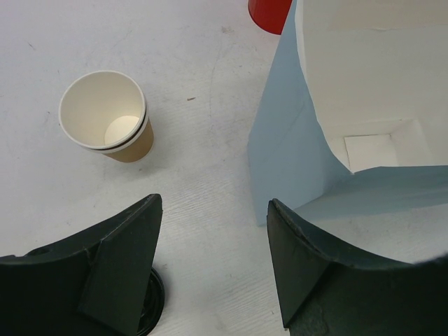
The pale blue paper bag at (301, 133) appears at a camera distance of 15 cm.
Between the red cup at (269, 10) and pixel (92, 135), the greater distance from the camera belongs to the red cup at (269, 10).
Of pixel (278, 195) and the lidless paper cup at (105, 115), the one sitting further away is the lidless paper cup at (105, 115).
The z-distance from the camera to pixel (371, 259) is 7 cm.
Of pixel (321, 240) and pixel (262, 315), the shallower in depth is pixel (321, 240).
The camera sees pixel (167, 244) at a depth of 35 cm.
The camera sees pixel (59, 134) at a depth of 38 cm.
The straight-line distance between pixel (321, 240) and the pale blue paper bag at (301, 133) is 7 cm.
